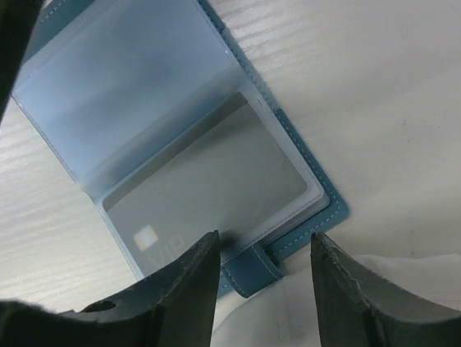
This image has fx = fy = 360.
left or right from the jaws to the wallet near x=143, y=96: left
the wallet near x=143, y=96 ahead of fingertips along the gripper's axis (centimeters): 5.3
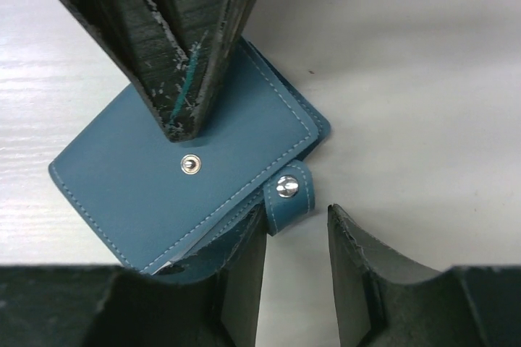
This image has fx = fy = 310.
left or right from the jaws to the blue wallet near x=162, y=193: left
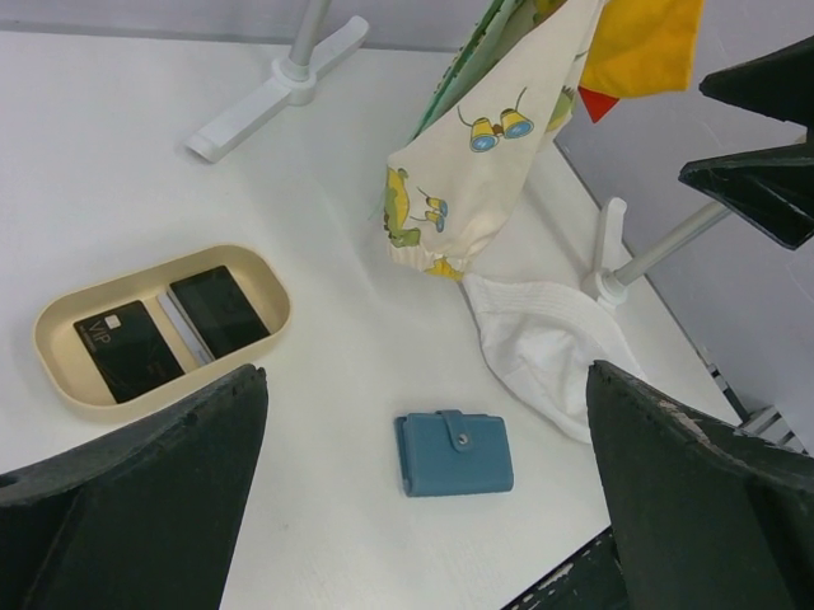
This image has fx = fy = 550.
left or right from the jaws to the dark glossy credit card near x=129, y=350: left
